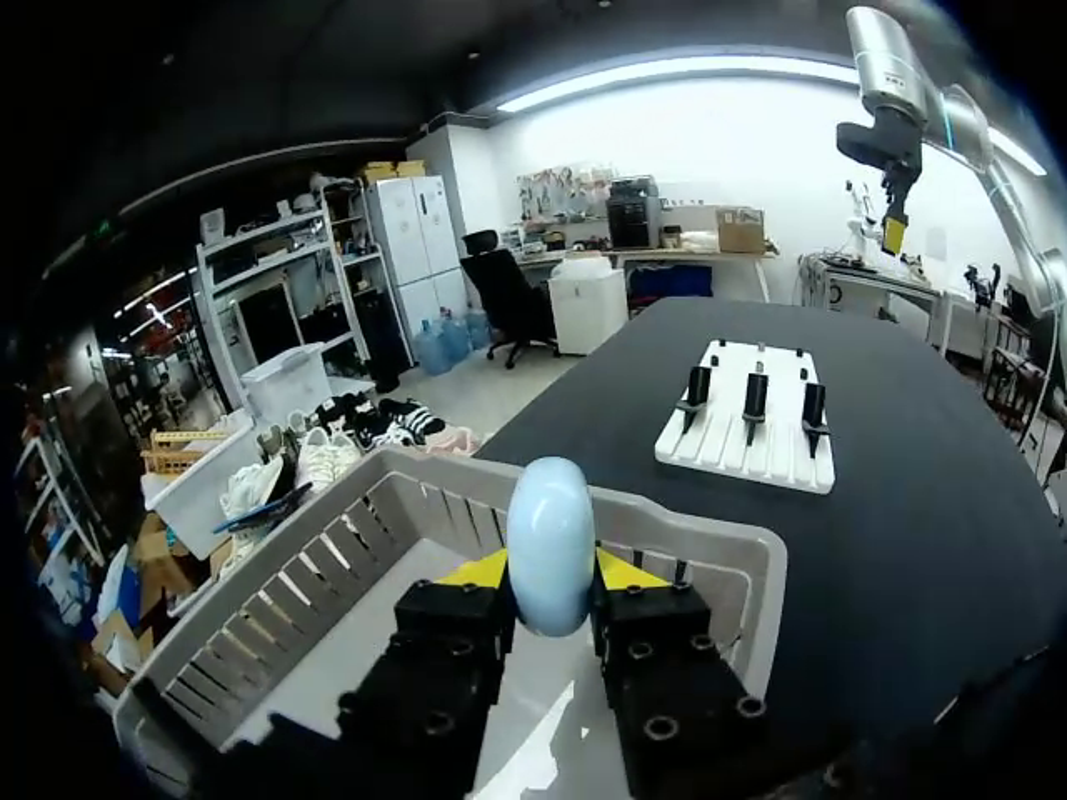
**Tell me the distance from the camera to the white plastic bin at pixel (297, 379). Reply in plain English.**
From the viewpoint of this photo, the white plastic bin at pixel (297, 379) is 98.0 centimetres away.

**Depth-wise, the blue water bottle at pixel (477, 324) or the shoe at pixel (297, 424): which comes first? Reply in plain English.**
Between the blue water bottle at pixel (477, 324) and the shoe at pixel (297, 424), the one more in the foreground is the shoe.

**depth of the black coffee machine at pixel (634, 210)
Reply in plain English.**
The black coffee machine at pixel (634, 210) has a depth from the camera of 243.4 centimetres.

